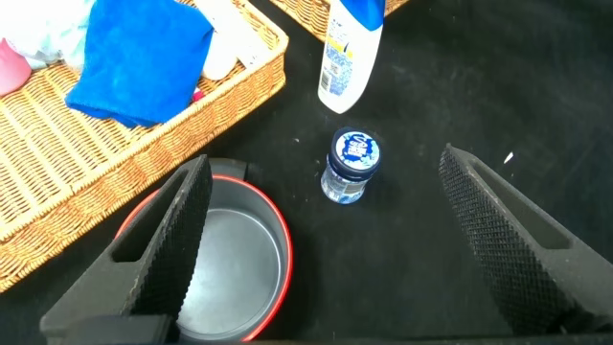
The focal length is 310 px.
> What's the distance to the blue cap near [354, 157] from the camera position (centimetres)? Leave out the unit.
27.7
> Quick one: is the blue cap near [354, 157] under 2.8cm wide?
no
